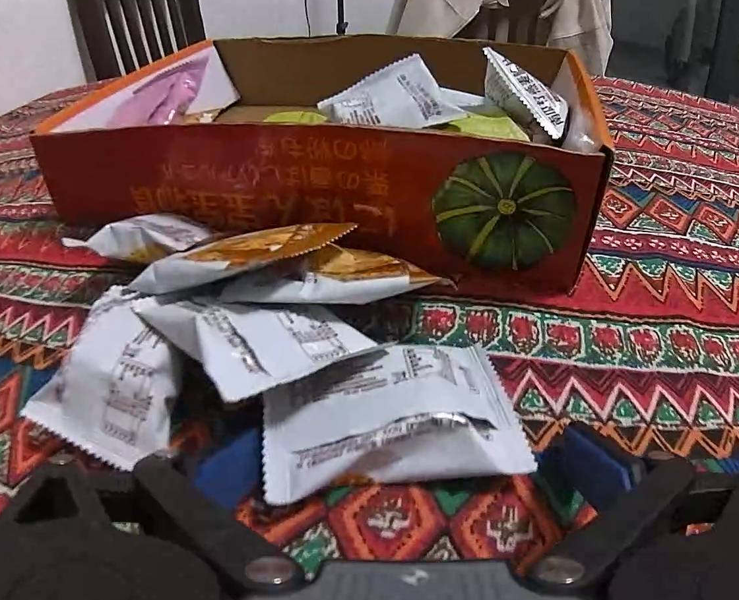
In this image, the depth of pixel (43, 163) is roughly 25.7 cm.
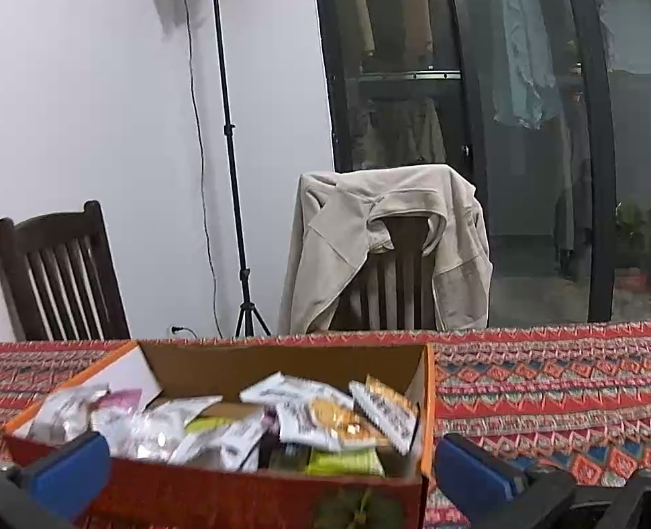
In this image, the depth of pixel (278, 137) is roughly 191.0 cm.
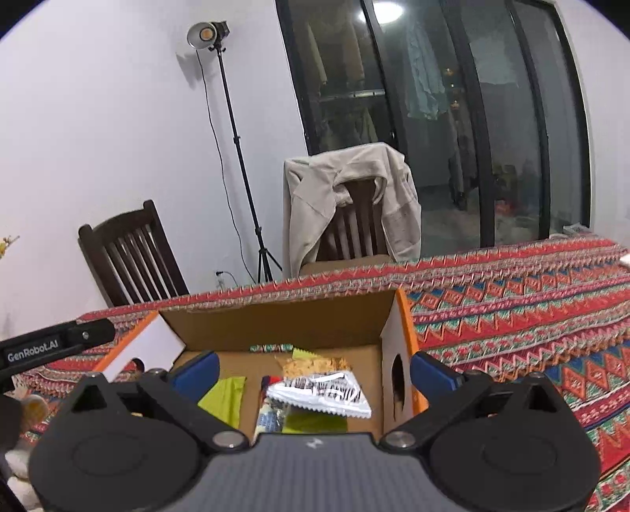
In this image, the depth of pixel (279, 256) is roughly 182.1 cm.
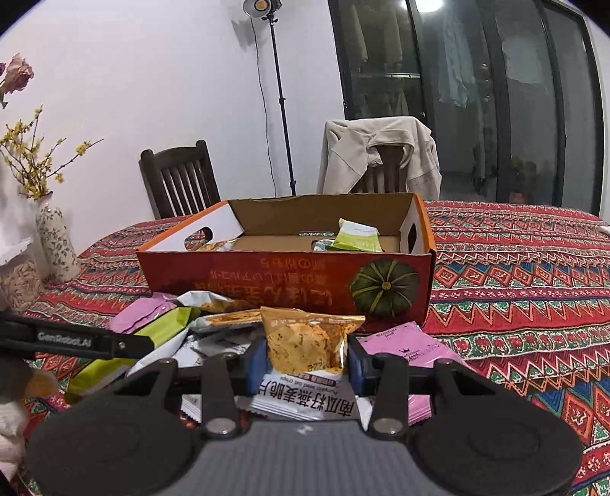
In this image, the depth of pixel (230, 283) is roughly 27.5 cm.
